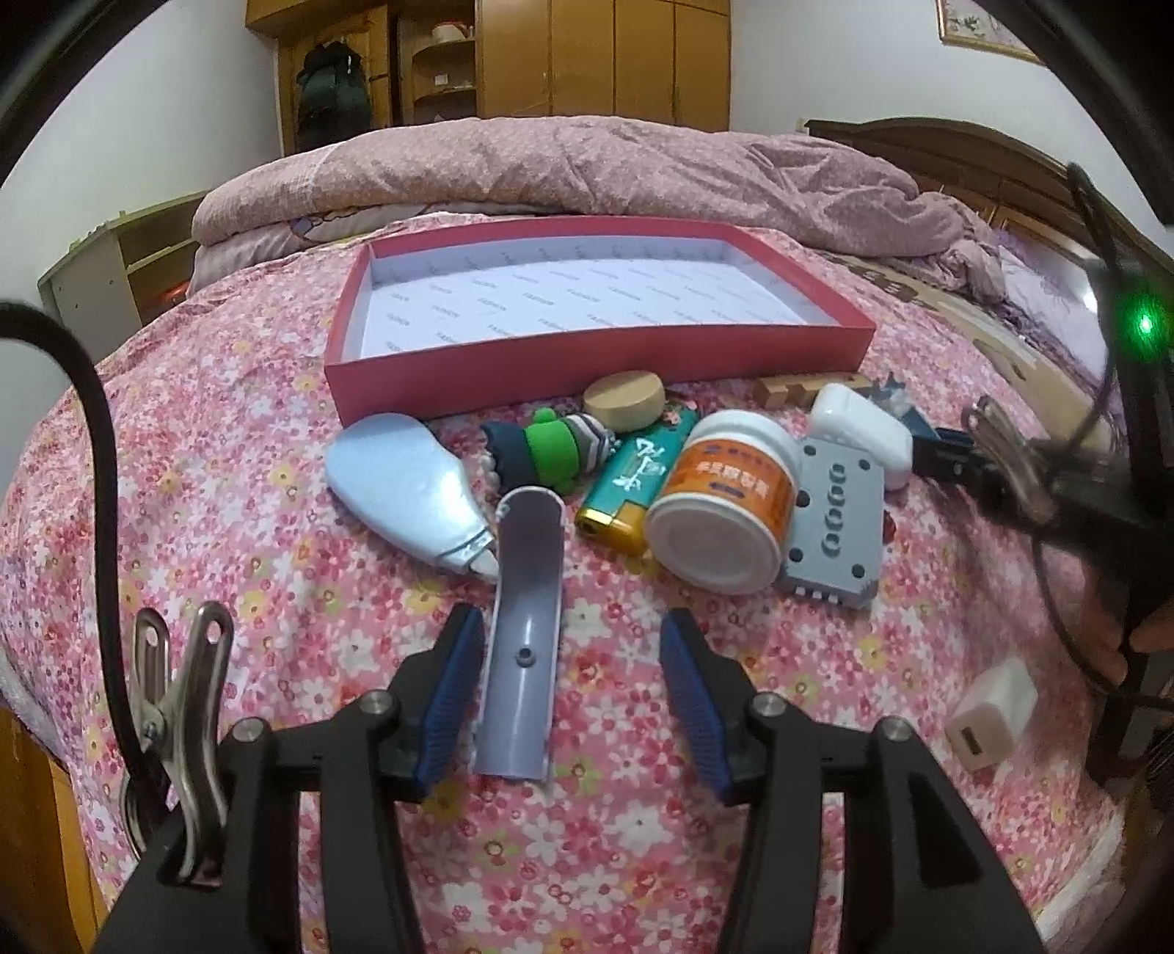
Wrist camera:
1. gripper aperture needed for the grey channel? No need to be exact.
0.02 metres.
2. How far does the red box lie from the point of view of this shot?
A: 0.34 metres B: 0.17 metres
B
3. How far does the grey channel at (524, 624) sit from the red box at (587, 359)?
A: 0.10 metres B: 0.19 metres
A
4. What's the depth to the grey channel?
A: 0.12 metres B: 0.06 metres C: 0.03 metres
A
